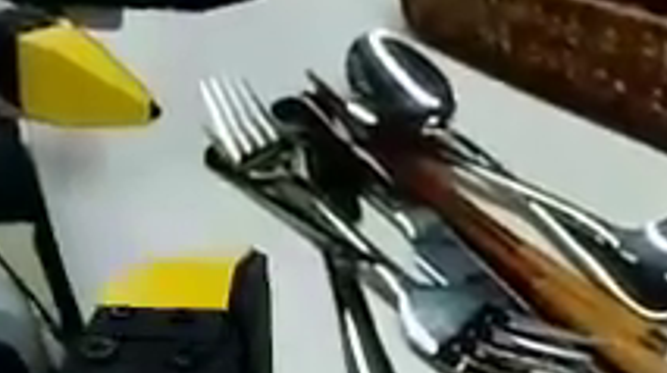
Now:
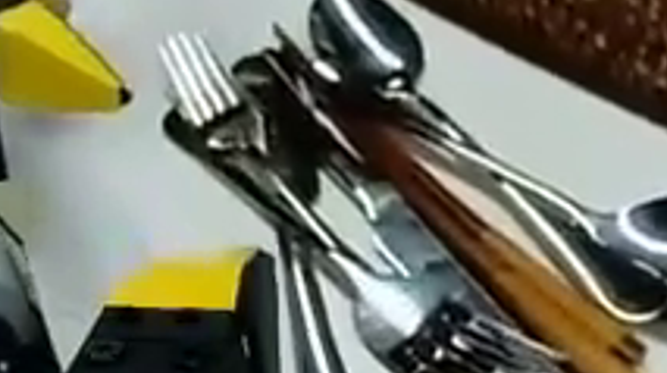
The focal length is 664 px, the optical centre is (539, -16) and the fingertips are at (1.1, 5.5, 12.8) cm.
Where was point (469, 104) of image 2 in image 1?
[499, 138]
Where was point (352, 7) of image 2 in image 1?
[388, 53]
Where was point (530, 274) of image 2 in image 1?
[564, 281]
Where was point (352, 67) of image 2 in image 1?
[389, 107]
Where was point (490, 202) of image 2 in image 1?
[523, 221]
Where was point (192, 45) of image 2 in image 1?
[231, 86]
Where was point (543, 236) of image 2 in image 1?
[572, 251]
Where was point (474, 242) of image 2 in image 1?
[511, 256]
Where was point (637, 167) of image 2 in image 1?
[657, 189]
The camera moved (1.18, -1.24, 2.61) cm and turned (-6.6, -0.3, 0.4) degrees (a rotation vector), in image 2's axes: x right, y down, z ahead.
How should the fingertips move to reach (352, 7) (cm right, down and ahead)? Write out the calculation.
Same point in image 1: (388, 53)
Lens distortion: small
Corrected for the turn = (388, 53) rotated by (6.6, 0.3, -0.4) degrees = (393, -23)
Shift in x = 393 - 352 = 41 px
Pixels from centre = 393 - 539 = -146 px
Depth = (focal length * move right - pixels from centre * move ahead) / shift = (664 * 1.18 - (-146) * 2.61) / 41 = (783.52 - (-381.06)) / 41 = 1164.58 / 41 = 28.4 cm
Right of the camera ≈ -8.2 cm
Down from the camera ≈ 1.0 cm
Offset = (right, down, depth) - fingertips = (-8.2, 1.0, 28.4) - (1.1, 5.5, 12.8) = (-9.3, -4.5, 15.6) cm
Between the fingers? no
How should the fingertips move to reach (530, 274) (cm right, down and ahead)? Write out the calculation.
Same point in image 1: (564, 281)
Lens distortion: large, but it mostly cancels out here
Corrected for the turn = (564, 281) rotated by (6.6, 0.3, -0.4) degrees = (568, 193)
Shift in y = 193 - 274 = -81 px
Pixels from centre = 193 - (-16) = 209 px
Depth = (focal length * move down - pixels from centre * move ahead) / shift = (664 * (-1.24) - 209 * 2.61) / (-81) = (-823.36 - 545.49) / (-81) = -1368.85 / (-81) = 16.9 cm
Right of the camera ≈ -0.2 cm
Down from the camera ≈ 7.9 cm
Offset = (right, down, depth) - fingertips = (-0.2, 7.9, 16.9) - (1.1, 5.5, 12.8) = (-1.3, 2.4, 4.1) cm
Between the fingers? no
